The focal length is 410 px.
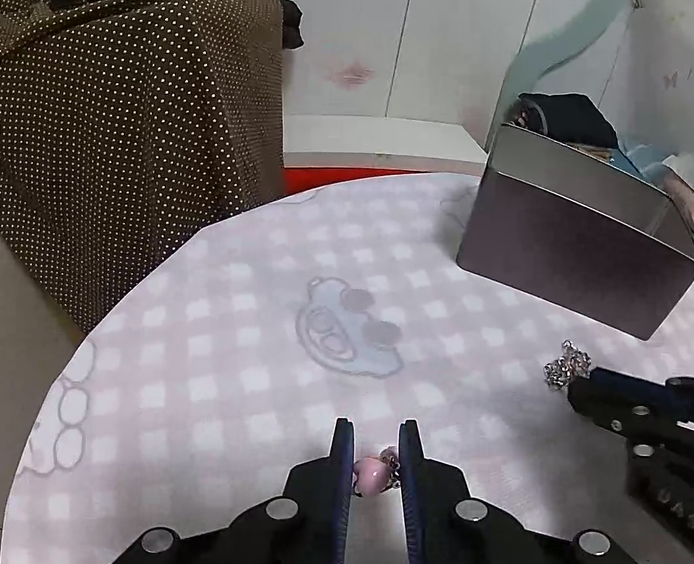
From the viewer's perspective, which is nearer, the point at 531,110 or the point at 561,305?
the point at 561,305

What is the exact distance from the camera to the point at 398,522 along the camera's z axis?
5.14 inches

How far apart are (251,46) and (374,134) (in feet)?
2.00

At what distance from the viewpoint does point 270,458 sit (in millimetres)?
146

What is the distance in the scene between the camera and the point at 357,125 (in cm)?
119.5

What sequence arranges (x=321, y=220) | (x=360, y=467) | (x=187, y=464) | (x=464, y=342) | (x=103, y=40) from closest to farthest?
(x=360, y=467) < (x=187, y=464) < (x=464, y=342) < (x=321, y=220) < (x=103, y=40)

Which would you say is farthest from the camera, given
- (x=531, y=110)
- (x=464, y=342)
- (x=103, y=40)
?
(x=531, y=110)

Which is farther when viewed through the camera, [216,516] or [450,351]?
[450,351]

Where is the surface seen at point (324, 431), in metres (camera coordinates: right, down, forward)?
(-0.010, 0.060, 0.157)

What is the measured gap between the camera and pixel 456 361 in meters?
0.19

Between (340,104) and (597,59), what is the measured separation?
3.087 ft

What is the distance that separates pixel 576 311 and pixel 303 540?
0.22 metres

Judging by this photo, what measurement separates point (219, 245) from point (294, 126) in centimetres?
102.2

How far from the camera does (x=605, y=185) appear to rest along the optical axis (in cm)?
24.6

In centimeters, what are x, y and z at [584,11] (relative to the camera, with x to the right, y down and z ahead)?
(75.9, -95.0, 96.3)

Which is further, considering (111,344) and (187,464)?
(111,344)

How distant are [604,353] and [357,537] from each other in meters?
0.17

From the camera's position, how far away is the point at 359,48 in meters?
1.11

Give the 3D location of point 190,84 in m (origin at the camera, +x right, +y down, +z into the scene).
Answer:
(-0.197, -0.253, 0.440)

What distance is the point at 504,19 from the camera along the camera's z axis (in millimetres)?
1031

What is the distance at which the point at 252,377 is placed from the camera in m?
0.17

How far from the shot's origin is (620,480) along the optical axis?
141 millimetres

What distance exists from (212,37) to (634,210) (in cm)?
52.3
